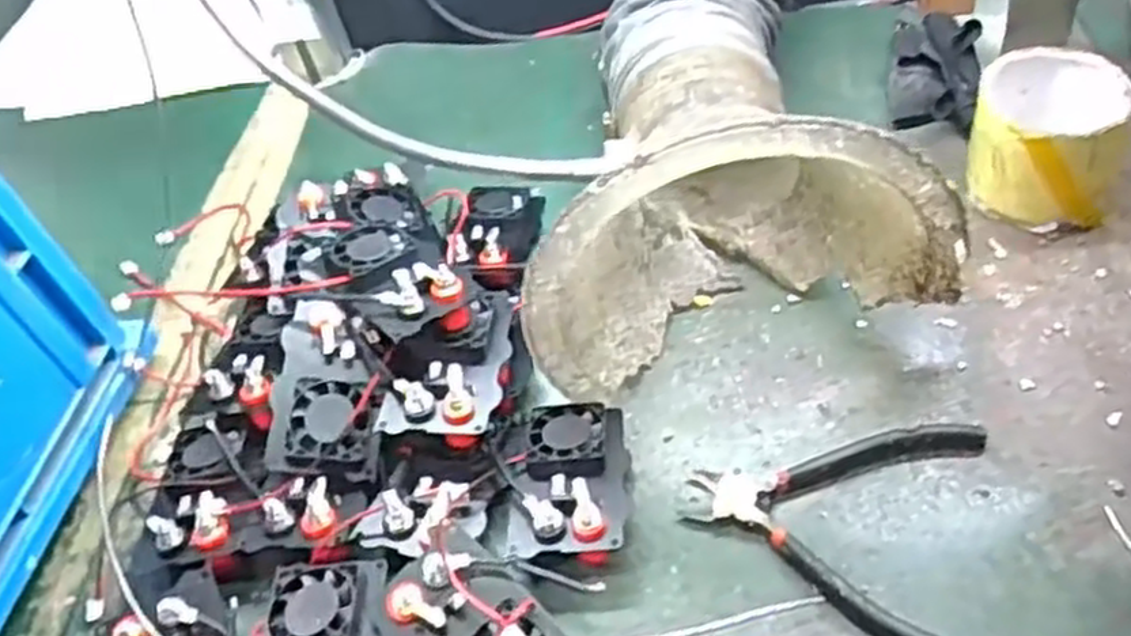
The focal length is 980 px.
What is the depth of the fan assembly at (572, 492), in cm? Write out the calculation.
Edges: (566, 403), (566, 556)
Actual size ≈ 7.6 cm
Size in pixels = 556 - 403 = 153 px
Depth = focal length · actual size / size in pixels = 980 · 7.6 / 153 = 48.7 cm
